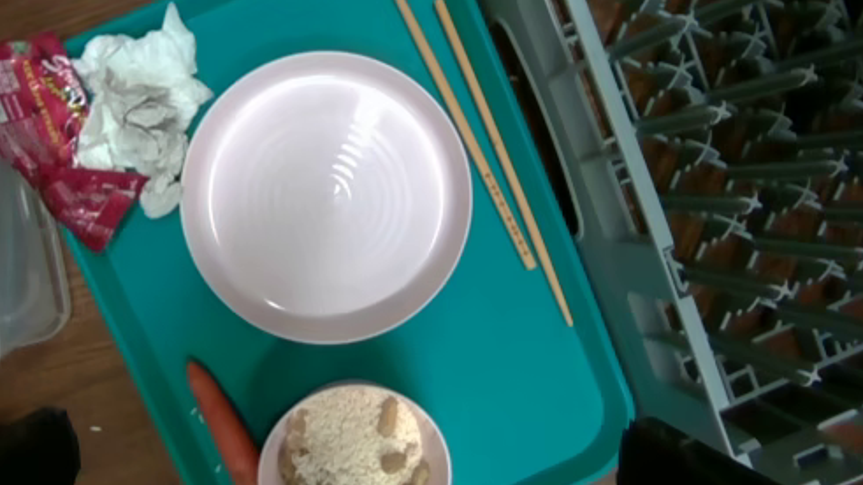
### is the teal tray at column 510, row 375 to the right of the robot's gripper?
yes

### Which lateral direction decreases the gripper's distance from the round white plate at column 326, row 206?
left

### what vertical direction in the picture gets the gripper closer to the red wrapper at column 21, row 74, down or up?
up

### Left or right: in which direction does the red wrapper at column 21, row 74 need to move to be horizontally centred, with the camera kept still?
right

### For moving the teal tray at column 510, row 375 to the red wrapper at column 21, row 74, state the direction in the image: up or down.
up

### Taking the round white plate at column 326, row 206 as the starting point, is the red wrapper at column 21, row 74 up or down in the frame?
up

